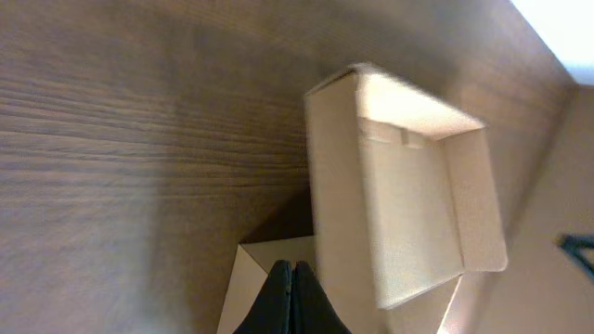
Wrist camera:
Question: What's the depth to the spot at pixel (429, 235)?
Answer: 25.0 cm.

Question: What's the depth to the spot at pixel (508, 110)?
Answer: 51.9 cm.

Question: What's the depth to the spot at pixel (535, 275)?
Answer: 78.1 cm.

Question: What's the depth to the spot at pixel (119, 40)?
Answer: 14.4 cm.

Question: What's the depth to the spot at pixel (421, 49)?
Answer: 30.4 cm.

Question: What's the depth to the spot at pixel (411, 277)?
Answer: 22.1 cm.

